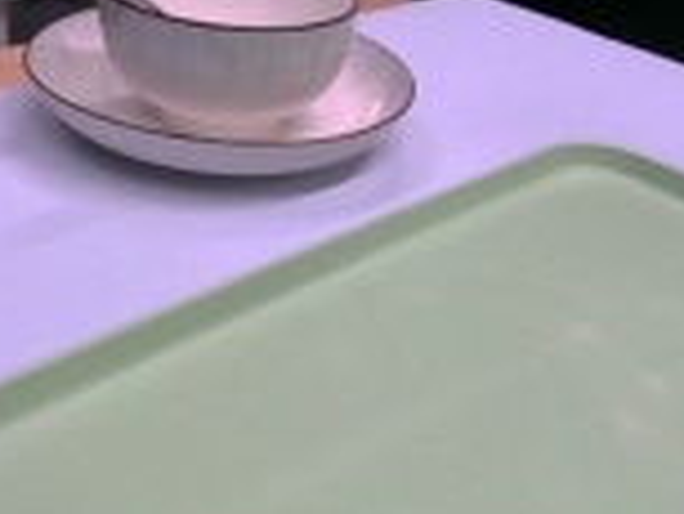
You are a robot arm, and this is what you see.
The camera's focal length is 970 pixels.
How far is point x=185, y=431 from where the picture was taken? Give it in inches. Reply in plain English.
Point x=185, y=431 is at a depth of 11.1 in.
How far is point x=91, y=476 from where the picture was taken? Give it in inches. Reply in plain English.
Point x=91, y=476 is at a depth of 10.3 in.
How far is point x=60, y=127 from where the picture was taken? Give it in inches. Reply in plain English.
Point x=60, y=127 is at a depth of 17.8 in.
